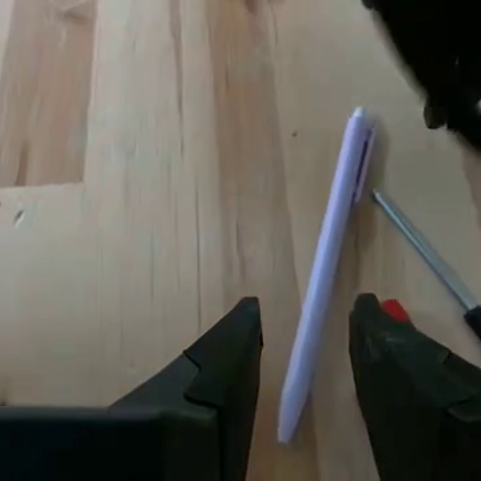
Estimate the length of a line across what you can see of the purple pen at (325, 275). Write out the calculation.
Physical size ≈ 14.2 cm
Opposite edges: (285, 442), (365, 111)
Apparent size = sqrt((365 - 285)^2 + (442 - 111)^2) = 341 px
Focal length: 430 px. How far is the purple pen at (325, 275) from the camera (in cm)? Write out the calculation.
Depth = focal length * physical size / apparent size = 430 * 14.2 / 341 = 17.9 cm
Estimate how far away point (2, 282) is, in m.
0.170
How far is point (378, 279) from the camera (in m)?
0.171
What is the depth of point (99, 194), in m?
0.184
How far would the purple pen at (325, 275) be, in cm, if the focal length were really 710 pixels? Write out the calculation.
Depth = focal length * physical size / apparent size = 710 * 14.2 / 341 = 29.6 cm
